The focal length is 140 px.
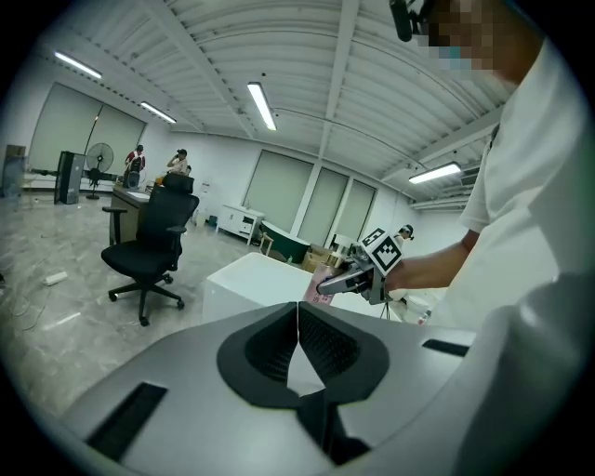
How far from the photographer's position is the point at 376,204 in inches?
132.70

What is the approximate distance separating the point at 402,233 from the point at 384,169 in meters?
2.16

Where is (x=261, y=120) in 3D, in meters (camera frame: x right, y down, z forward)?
(-0.798, -2.631, 2.569)

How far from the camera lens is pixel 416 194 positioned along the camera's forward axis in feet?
10.07

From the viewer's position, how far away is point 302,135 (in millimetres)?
2803

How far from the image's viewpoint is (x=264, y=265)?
3.887 feet

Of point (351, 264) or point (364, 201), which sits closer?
point (351, 264)

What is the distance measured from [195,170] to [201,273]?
3.67 m

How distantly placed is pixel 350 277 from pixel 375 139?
101.80 inches

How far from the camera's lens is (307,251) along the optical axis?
3.09 metres

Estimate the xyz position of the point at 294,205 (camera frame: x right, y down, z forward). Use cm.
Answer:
(-8.1, -83.2, 364.8)

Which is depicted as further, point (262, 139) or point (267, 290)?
point (262, 139)

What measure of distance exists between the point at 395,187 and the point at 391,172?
697mm

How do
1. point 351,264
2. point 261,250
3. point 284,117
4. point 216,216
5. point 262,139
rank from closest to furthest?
1. point 351,264
2. point 261,250
3. point 284,117
4. point 262,139
5. point 216,216

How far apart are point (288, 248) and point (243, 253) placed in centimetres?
95.1

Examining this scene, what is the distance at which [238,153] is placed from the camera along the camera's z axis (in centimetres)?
342.8

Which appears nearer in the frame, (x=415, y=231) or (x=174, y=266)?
(x=174, y=266)

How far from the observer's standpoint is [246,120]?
2.58 meters

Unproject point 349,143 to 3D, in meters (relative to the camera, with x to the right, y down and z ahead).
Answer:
(1.081, -1.965, 2.525)

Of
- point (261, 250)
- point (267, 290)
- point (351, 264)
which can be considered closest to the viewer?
point (351, 264)

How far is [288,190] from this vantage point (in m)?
3.60

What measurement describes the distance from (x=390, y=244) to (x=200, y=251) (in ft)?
8.26

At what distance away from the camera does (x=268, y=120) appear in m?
2.01
